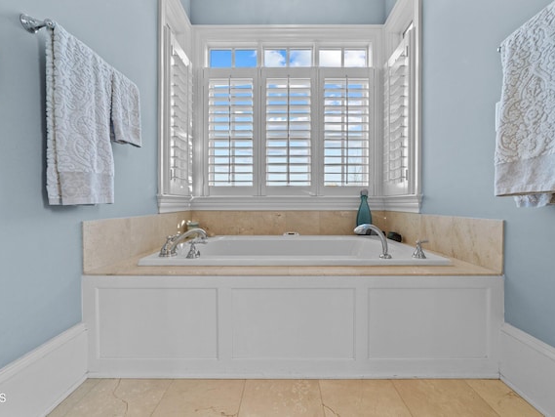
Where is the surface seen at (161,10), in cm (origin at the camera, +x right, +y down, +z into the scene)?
(-78, -134, 225)

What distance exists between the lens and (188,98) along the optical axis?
2.67 meters

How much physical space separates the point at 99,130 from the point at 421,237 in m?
1.90

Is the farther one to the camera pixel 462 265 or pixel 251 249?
pixel 251 249

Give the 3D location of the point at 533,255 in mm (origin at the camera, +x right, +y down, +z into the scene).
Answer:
(999, 183, 1267)

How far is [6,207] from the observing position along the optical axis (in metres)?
1.11

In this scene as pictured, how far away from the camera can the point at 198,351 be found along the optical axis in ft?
4.91

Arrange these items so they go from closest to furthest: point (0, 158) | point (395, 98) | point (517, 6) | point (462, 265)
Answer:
point (0, 158), point (517, 6), point (462, 265), point (395, 98)

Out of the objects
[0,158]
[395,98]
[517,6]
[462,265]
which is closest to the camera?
[0,158]

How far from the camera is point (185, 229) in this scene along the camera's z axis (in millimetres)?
2619

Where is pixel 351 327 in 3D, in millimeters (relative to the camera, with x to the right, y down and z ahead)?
(334, 535, 1478)

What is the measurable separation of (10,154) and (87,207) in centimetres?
44

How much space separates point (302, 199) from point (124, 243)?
1410mm

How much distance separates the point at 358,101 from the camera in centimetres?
273

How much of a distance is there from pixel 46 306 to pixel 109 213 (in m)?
0.54

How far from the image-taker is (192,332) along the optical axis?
58.8 inches

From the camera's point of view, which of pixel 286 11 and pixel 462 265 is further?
pixel 286 11

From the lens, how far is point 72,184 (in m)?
1.28

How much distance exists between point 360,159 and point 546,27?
1709mm

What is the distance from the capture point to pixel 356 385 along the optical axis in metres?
1.43

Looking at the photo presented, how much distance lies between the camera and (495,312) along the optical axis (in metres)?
1.44

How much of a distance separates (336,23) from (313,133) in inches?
37.9

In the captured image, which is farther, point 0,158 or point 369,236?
point 369,236
